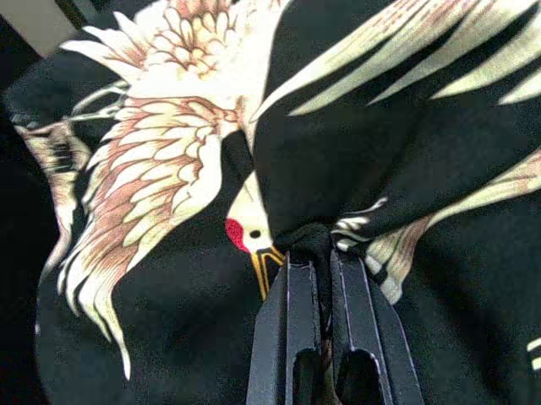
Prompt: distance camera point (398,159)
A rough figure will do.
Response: 9 cm

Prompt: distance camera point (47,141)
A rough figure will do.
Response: 15 cm

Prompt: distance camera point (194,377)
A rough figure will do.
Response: 10 cm

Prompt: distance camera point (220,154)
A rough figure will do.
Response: 13 cm

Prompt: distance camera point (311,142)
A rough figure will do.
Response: 10 cm

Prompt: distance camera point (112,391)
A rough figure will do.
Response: 11 cm

